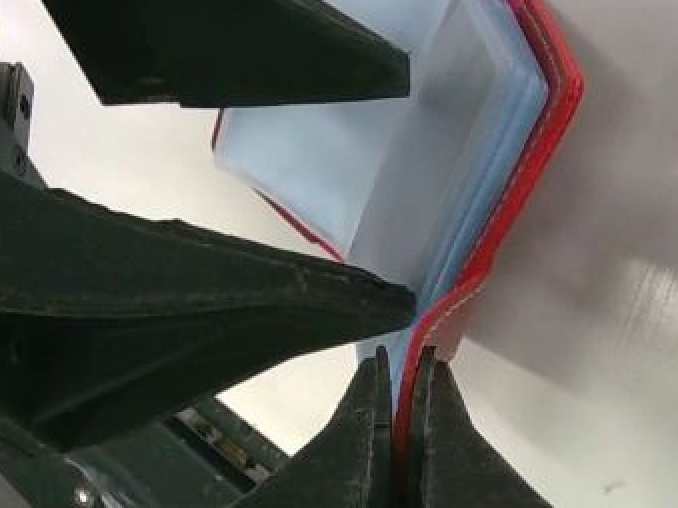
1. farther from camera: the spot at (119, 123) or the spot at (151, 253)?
the spot at (119, 123)
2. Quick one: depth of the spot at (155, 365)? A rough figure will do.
153 millimetres
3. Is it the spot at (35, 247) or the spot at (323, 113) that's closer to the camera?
the spot at (35, 247)
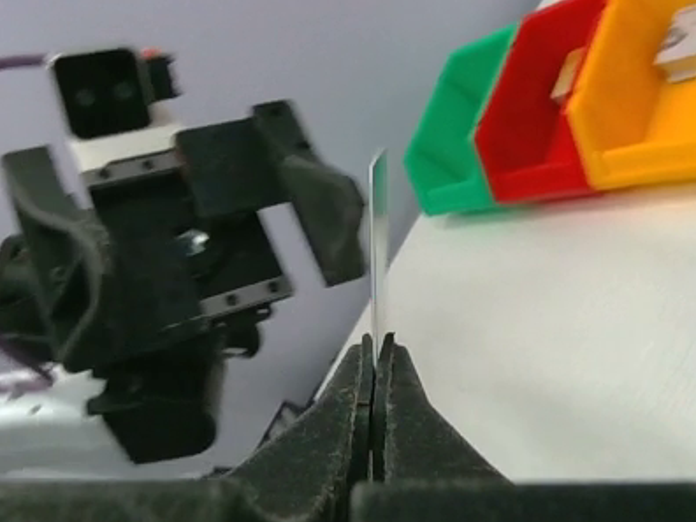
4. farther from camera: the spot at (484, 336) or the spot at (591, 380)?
the spot at (484, 336)
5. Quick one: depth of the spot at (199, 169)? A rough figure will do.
326 millimetres
